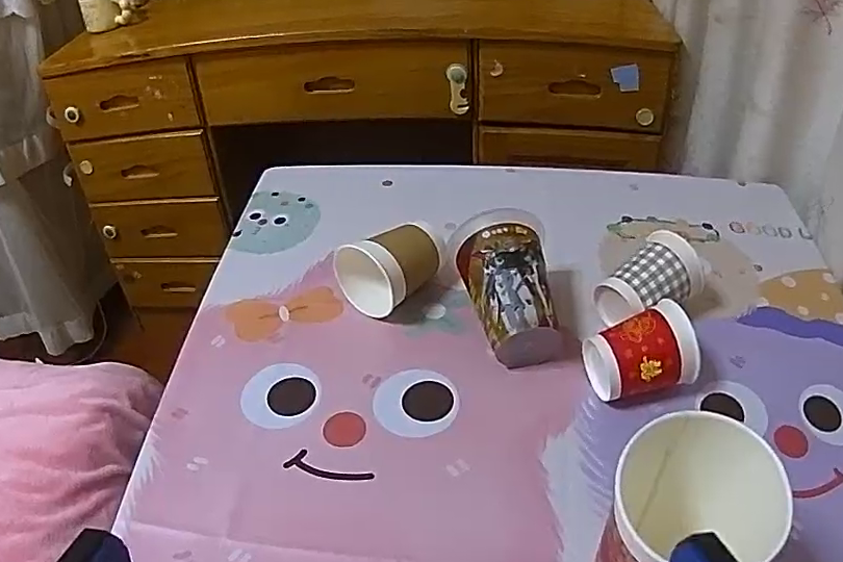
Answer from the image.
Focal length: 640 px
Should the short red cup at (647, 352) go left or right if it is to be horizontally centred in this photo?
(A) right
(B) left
B
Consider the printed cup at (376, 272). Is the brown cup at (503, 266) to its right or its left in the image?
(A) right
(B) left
A
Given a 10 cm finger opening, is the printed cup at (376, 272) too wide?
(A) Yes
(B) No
B
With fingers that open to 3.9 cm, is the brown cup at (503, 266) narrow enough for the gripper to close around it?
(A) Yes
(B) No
B
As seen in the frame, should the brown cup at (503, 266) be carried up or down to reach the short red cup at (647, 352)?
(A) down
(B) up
A
